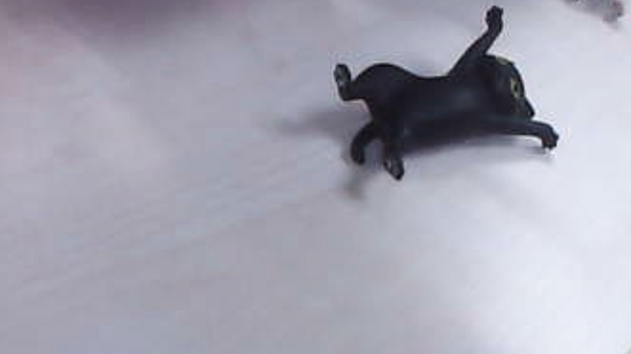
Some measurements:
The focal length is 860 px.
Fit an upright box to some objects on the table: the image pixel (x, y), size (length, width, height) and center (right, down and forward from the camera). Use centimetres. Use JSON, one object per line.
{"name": "black cat figurine", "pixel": [483, 94], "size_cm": [5.2, 3.6, 1.6], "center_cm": [3.4, -1.7, 23.5]}

